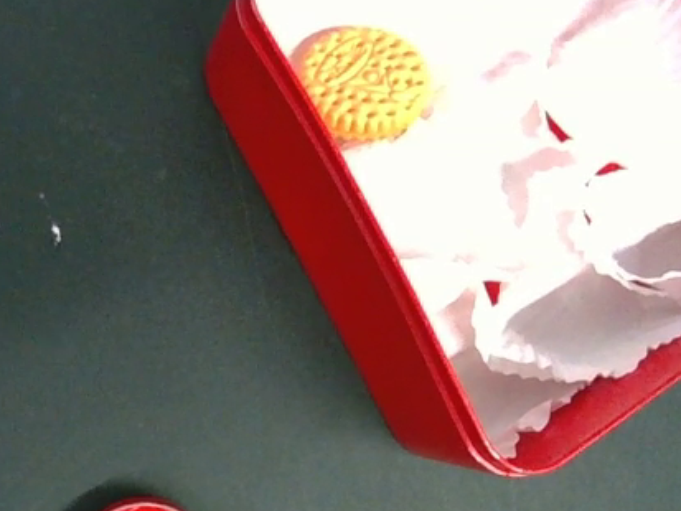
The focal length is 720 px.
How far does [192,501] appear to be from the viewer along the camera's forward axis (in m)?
0.239

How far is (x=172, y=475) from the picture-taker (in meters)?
0.238

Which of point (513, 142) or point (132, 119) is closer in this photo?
point (132, 119)

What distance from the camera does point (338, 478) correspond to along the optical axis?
26.0 centimetres

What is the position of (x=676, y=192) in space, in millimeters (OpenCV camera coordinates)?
(132, -25, 313)

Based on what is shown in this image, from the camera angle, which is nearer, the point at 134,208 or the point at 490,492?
the point at 134,208

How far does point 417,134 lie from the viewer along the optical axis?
27.5 cm

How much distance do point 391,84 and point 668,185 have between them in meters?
0.125

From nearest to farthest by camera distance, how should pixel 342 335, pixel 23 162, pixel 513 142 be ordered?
1. pixel 23 162
2. pixel 342 335
3. pixel 513 142

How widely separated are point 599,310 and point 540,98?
8.5 centimetres

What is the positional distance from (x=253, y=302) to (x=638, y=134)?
0.557ft

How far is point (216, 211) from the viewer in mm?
260

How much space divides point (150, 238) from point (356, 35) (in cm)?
10.6

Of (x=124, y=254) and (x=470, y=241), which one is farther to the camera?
(x=470, y=241)

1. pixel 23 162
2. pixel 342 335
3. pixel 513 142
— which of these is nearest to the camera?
pixel 23 162

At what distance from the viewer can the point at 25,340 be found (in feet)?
0.749

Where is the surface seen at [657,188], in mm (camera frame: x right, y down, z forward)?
(124, -26, 311)

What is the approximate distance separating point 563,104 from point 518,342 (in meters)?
0.097

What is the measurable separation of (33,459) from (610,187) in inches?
9.47

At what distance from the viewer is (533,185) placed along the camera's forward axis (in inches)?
11.24

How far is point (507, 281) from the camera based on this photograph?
27.8 centimetres

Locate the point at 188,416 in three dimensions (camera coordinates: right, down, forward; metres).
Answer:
(-0.053, 0.056, 0.244)

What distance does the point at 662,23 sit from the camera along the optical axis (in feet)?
1.022
